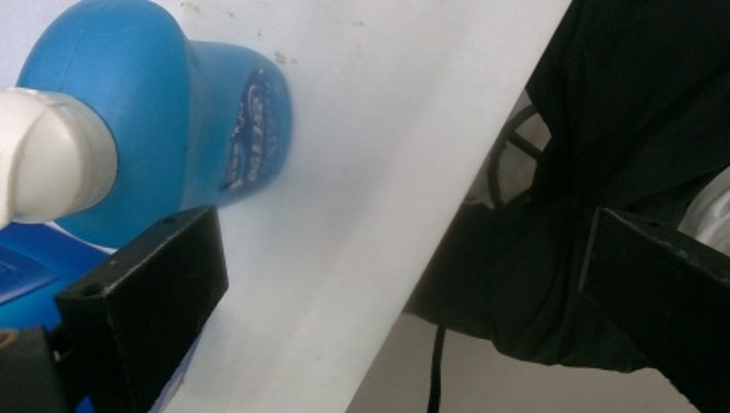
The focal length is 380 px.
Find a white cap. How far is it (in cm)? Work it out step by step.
Pixel: (47, 159)
Edge pixels: (58, 93), (58, 217)
Span in pixels = 217 − 93 = 124 px
Physical span ≈ 3.1 cm
Depth = focal length × physical span ÷ span in pixels = 380 × 3.1 ÷ 124 = 9.5 cm
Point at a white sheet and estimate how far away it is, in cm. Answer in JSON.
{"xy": [371, 155], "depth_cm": 27.5}
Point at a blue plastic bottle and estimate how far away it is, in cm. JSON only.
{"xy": [179, 129], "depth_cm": 12.0}
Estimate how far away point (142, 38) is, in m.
0.112
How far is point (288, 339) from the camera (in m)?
0.312
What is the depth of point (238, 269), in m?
0.298
